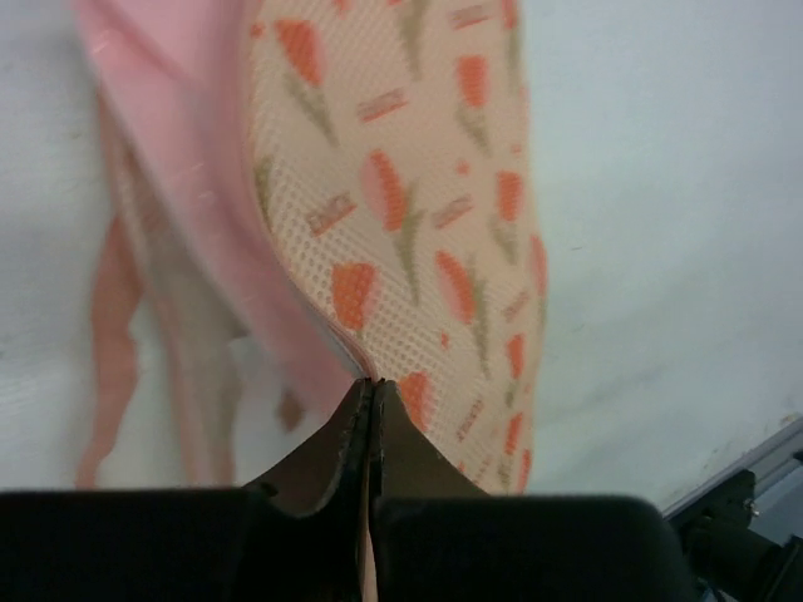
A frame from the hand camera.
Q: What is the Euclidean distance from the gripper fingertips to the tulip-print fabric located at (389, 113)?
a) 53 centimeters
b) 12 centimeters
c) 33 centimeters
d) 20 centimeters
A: b
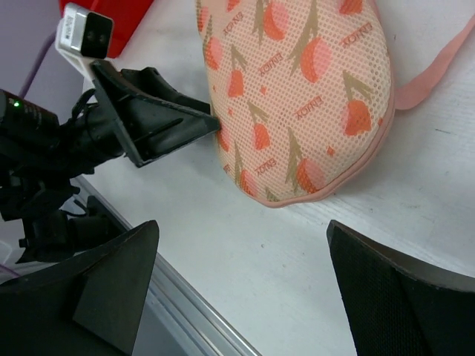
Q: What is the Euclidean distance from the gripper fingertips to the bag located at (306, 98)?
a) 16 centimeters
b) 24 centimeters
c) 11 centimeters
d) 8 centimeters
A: c
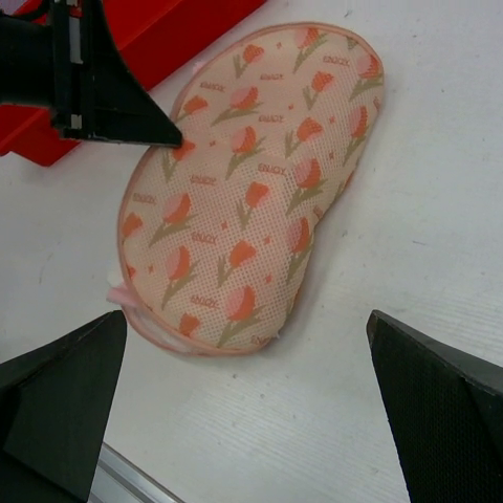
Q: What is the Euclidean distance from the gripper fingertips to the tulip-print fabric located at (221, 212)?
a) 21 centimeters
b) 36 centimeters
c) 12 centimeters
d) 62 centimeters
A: a
